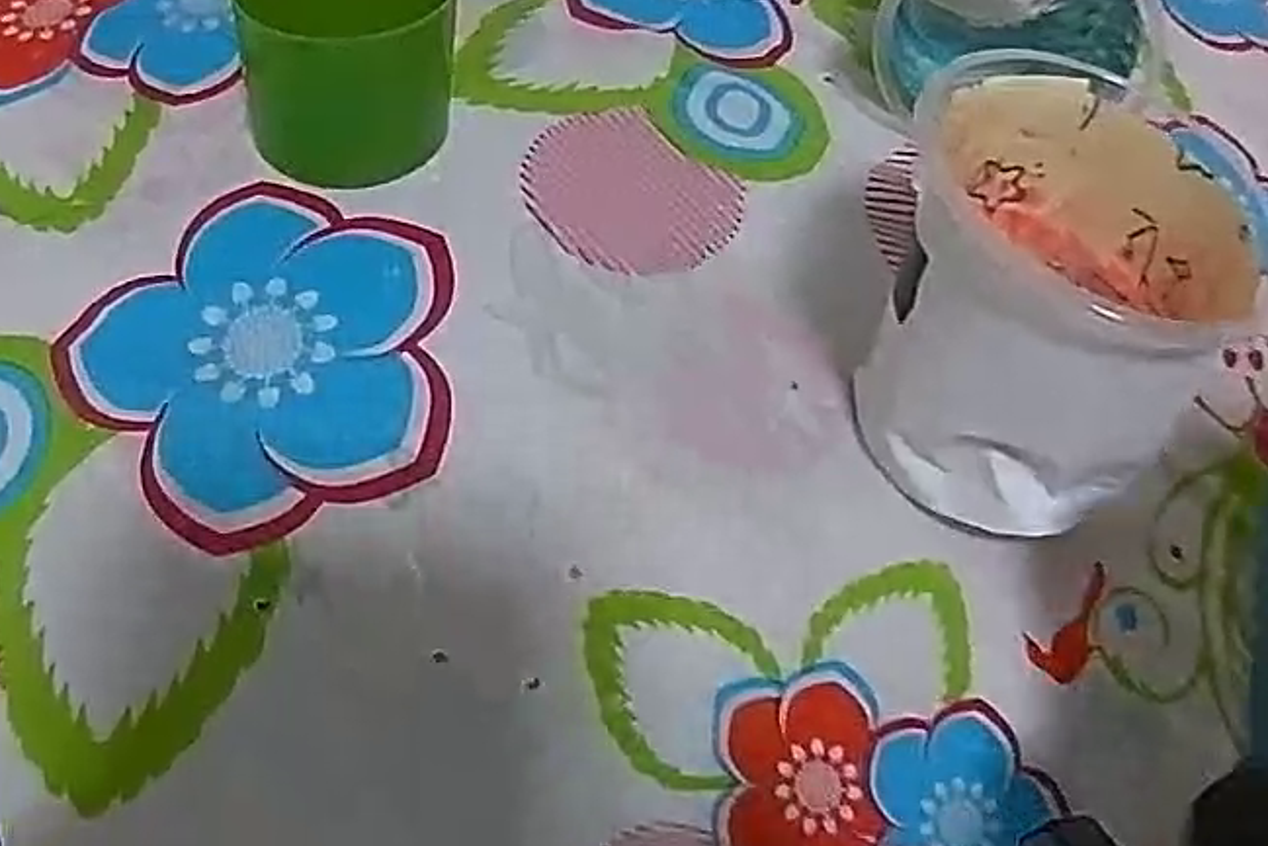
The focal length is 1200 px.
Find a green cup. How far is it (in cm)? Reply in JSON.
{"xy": [344, 49], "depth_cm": 24.4}
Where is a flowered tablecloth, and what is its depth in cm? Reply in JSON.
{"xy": [288, 665], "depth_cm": 21.3}
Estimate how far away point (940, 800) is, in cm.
20.3
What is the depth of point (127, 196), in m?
0.28
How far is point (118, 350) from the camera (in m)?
0.25
